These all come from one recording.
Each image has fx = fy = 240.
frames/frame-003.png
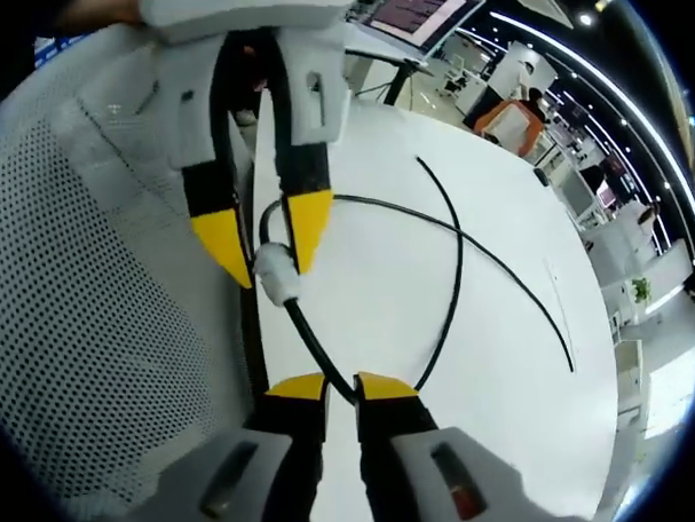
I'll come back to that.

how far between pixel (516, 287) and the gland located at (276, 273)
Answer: 38.3 cm.
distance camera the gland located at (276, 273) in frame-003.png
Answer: 11.2 cm.
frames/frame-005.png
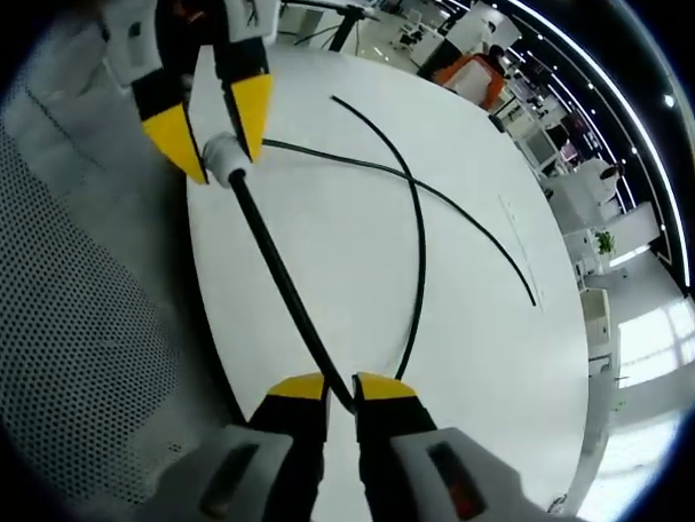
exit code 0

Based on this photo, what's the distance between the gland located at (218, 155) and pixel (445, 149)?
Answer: 43.8 cm.
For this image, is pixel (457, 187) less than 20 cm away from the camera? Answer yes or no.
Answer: No.
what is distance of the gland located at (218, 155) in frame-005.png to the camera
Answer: 9.4 cm.
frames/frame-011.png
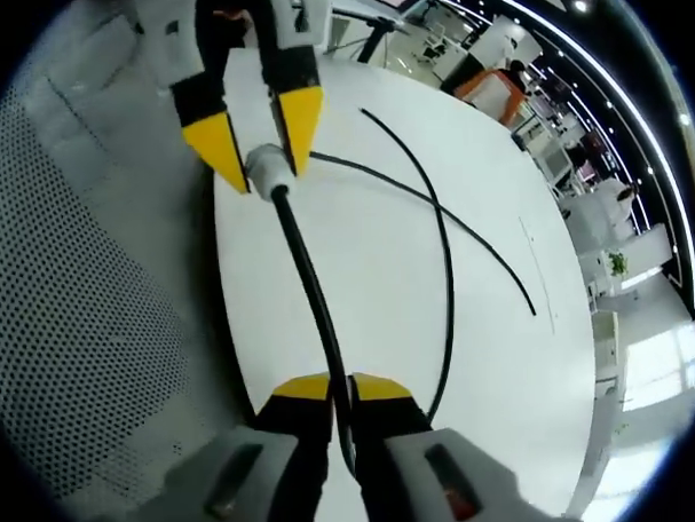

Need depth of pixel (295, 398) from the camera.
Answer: 7.6 cm.
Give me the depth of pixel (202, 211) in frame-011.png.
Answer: 18.7 cm.
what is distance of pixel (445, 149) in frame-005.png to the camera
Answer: 41.0 cm.
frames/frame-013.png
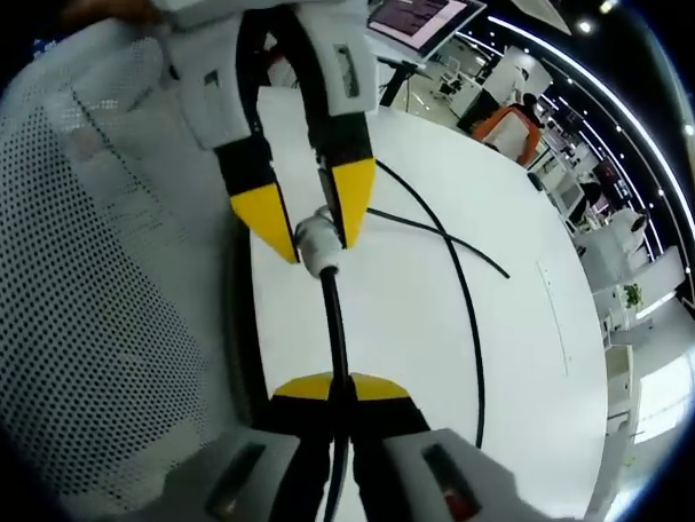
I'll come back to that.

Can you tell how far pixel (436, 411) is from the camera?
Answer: 20.3 cm.
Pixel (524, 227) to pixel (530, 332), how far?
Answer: 29.2 cm.
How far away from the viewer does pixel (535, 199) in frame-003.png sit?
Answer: 56.3 cm.
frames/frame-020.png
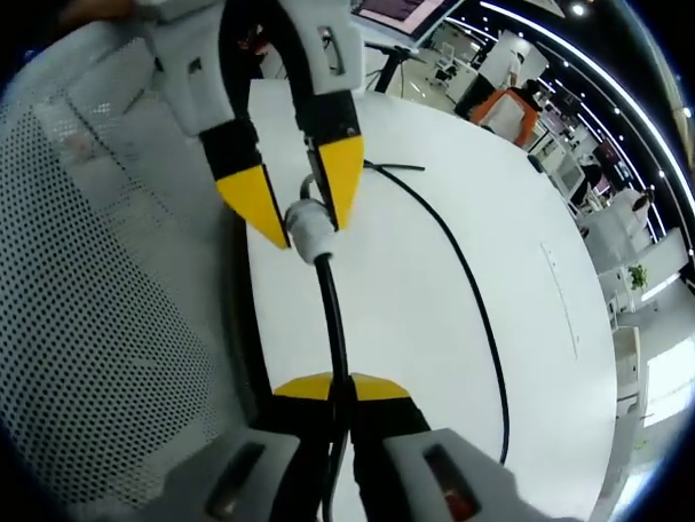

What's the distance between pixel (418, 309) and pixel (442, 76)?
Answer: 492.0 cm.
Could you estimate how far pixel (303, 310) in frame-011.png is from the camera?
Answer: 19.2 cm.
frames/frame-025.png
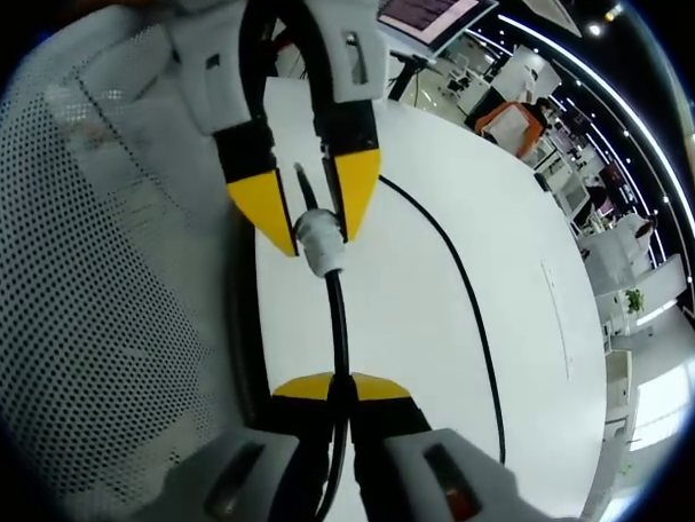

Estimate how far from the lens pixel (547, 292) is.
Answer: 38.3 cm.
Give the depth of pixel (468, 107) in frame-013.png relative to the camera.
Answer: 298.2 cm.
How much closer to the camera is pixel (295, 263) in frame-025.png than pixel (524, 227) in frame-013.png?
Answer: 26.2 cm.
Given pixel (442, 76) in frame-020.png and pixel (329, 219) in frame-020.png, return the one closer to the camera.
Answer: Pixel (329, 219) in frame-020.png.
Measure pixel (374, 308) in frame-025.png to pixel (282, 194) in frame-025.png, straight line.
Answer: 15.8 cm.
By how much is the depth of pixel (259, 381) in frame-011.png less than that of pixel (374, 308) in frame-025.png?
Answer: 6.9 cm.
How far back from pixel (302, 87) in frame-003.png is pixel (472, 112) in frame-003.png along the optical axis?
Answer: 269.8 cm.
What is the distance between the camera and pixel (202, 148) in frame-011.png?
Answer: 8.1 cm.
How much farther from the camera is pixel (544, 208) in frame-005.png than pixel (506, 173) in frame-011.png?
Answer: 17.1 cm.
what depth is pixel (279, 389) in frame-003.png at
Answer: 8.3 cm.
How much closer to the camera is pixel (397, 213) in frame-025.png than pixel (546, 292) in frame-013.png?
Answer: 10.1 cm.
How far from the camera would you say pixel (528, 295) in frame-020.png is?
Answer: 31.7 cm.
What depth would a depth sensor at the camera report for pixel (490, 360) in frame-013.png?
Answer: 25.7 cm.
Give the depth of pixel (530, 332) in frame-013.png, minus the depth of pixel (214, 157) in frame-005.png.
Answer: 22.1 cm.
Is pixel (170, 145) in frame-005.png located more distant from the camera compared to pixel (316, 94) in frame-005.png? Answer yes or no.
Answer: No.
